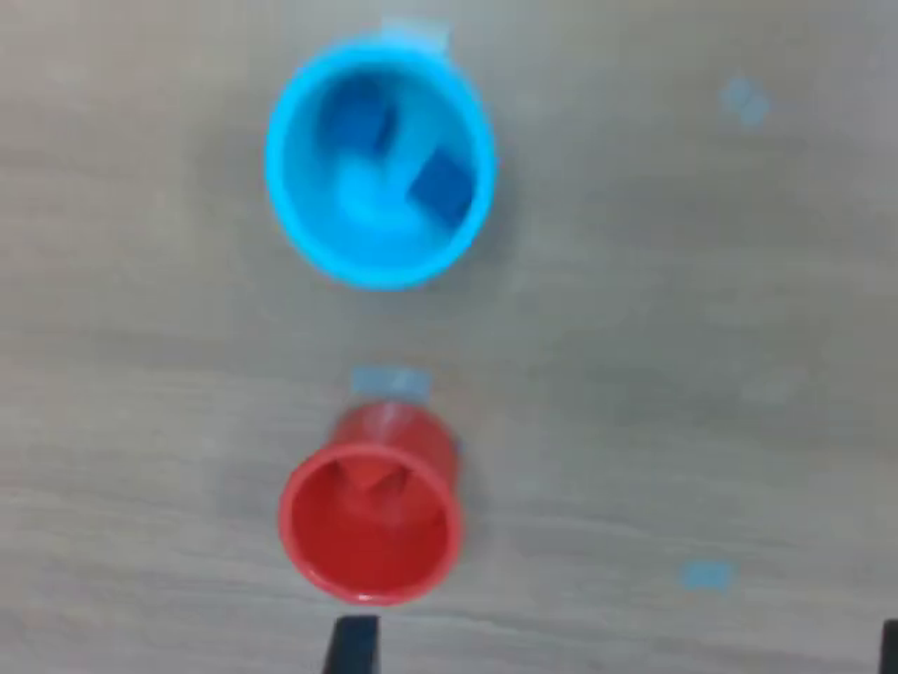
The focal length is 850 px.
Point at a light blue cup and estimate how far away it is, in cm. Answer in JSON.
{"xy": [347, 211], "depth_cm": 43.5}
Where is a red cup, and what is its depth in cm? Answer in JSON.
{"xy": [369, 520], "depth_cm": 51.2}
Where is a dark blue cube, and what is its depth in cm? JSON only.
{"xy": [444, 183], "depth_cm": 41.2}
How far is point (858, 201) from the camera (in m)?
0.424
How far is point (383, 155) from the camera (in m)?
0.430
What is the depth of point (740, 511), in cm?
49.6
